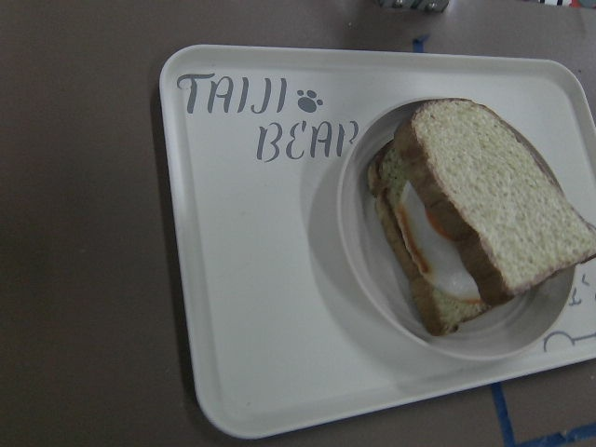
- Point (507, 298) and point (563, 383): which one is nearer to the camera?
- point (507, 298)
- the depth at point (113, 172)? Measure in inches.
- 10.9 in
- What distance separates point (412, 298) from the camera? Measure in inches.
- 12.2 in
- Are the camera and point (334, 395) separated by more than 4.7 in? Yes or no?
- yes
